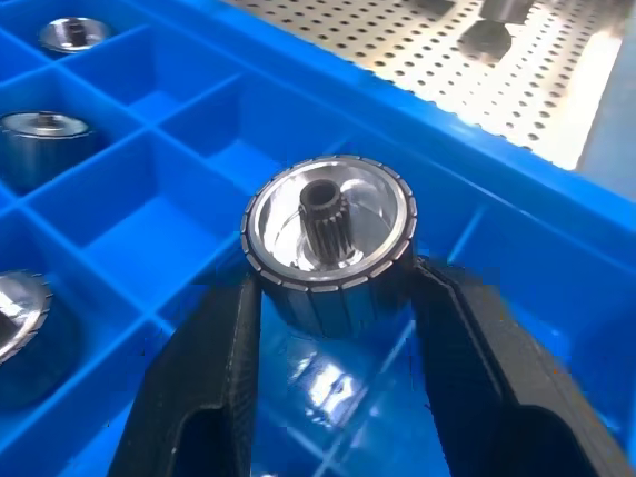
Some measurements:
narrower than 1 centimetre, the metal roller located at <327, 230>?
no
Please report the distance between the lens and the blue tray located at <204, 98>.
17.4 centimetres
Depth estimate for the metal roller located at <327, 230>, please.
8.9 centimetres
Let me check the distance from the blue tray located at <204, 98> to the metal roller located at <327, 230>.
11.0 centimetres
